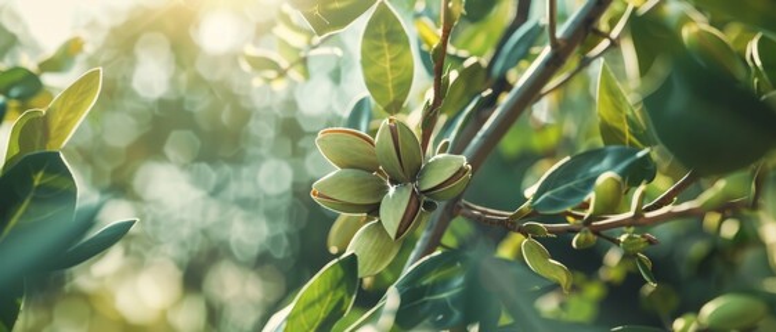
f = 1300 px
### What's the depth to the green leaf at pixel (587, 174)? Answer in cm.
It's roughly 57.9 centimetres from the lens.

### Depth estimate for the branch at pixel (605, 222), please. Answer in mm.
Somewhere near 551 millimetres.

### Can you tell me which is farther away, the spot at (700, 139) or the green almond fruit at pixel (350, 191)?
The green almond fruit at pixel (350, 191) sits farther back.

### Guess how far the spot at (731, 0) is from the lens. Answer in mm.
403 millimetres, roughly.

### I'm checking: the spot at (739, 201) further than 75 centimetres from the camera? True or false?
False.

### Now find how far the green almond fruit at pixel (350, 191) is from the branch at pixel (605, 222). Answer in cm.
Just about 10.9 centimetres.

